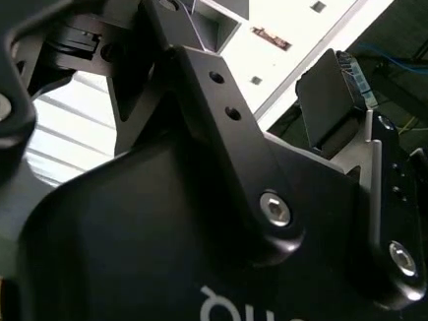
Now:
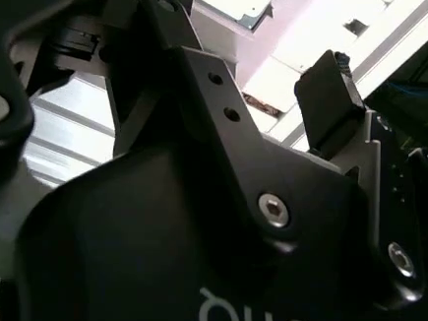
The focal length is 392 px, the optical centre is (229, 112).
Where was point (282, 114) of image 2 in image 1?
[290, 46]
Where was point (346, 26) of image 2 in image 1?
out of view
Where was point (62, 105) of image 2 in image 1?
hidden
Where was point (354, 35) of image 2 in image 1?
out of view
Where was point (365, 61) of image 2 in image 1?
out of view
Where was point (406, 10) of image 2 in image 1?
out of view
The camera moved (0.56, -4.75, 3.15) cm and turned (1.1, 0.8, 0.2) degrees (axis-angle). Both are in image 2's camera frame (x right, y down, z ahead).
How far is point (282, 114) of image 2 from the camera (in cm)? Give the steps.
Match in image 1: (290, 46)
Lens distortion: small
Corrected for the turn = (290, 46) rotated by (-1.1, -0.8, -0.2) degrees = (284, 54)
Parallax in y = 54 − 114 = -60 px
Pixels from centre = 54 − 112 = -58 px
Depth = (focal length × move down − pixels from centre × move ahead) / parallax = (392 × (-4.75) − (-58) × 3.15) / (-60) = (-1862 − (-182.7)) / (-60) = -1679.3 / (-60) = 28.0 cm
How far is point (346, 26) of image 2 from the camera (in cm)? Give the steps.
Match in image 1: out of view, so can't triangulate
Depth ≈ 22.9 cm
